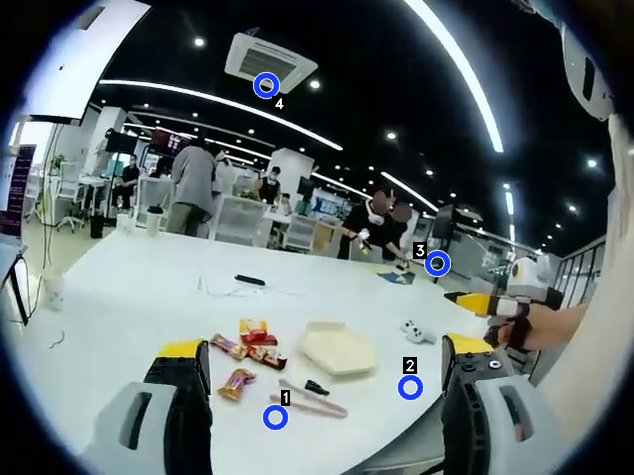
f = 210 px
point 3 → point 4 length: 9.6ft
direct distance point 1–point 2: 1.1ft
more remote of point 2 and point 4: Point 4
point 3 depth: 6.3ft
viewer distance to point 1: 0.8ft
